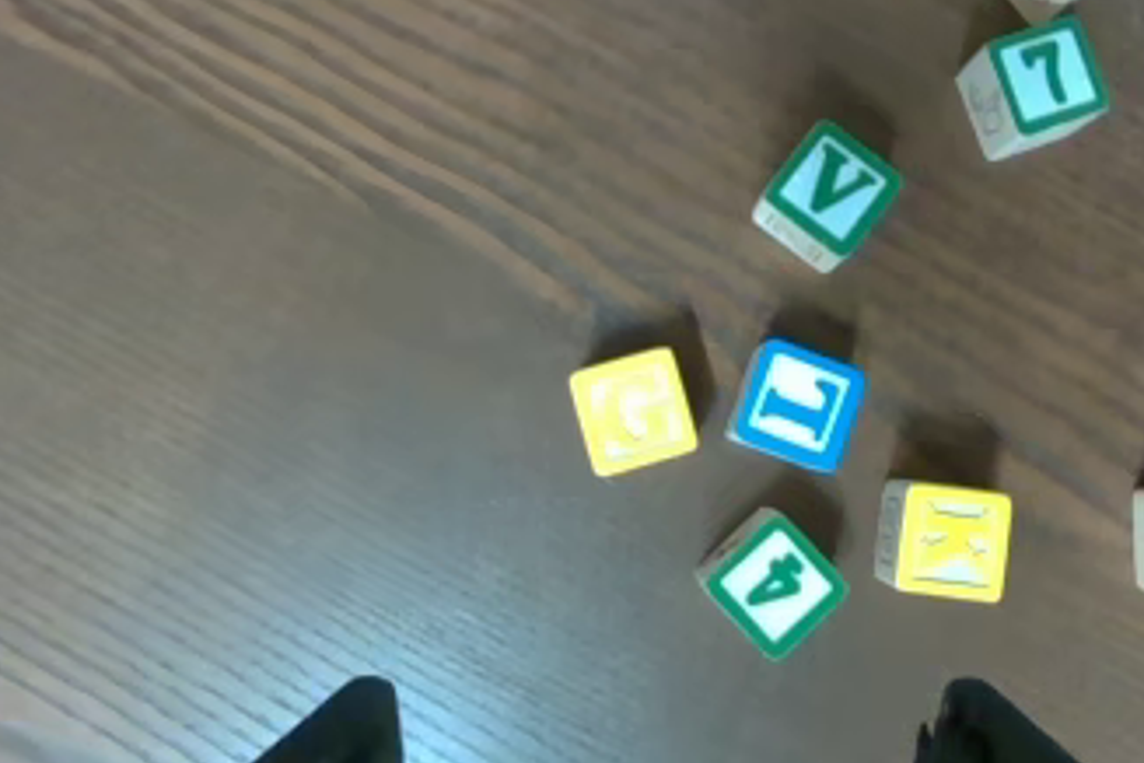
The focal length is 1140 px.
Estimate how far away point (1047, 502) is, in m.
0.350
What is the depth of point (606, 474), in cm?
31.7
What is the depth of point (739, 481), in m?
0.347
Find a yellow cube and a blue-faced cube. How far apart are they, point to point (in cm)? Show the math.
Yellow cube: at (634, 418), depth ≈ 31.9 cm
Blue-faced cube: at (799, 407), depth ≈ 31.9 cm
Gap across the image ≈ 4.6 cm
Depth gap = 31.9 - 31.9 = 0.0 cm
Distance = √(gap across the image² + depth gap²) = √(4.6² + 0.0²) = 4.6 cm
